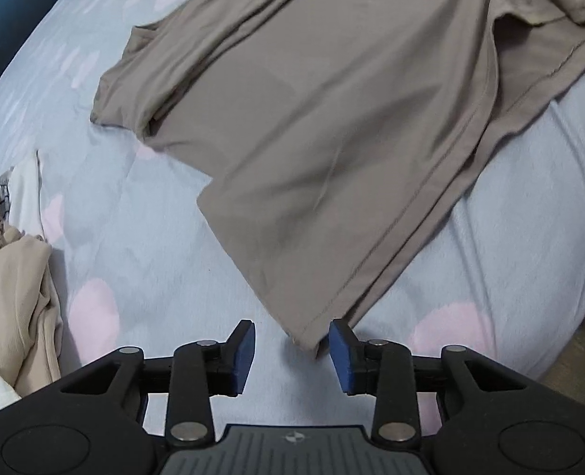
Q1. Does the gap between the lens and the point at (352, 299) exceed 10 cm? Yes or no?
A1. Yes.

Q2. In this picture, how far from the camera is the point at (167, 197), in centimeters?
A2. Depth: 27 cm.

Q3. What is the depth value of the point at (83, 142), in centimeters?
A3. Depth: 36 cm.

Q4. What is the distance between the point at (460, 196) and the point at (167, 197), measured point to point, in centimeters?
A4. About 21 cm, straight-line.

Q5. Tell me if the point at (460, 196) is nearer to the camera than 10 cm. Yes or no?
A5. No.

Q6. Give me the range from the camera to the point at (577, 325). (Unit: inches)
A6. The camera is 6 in from the point at (577, 325).

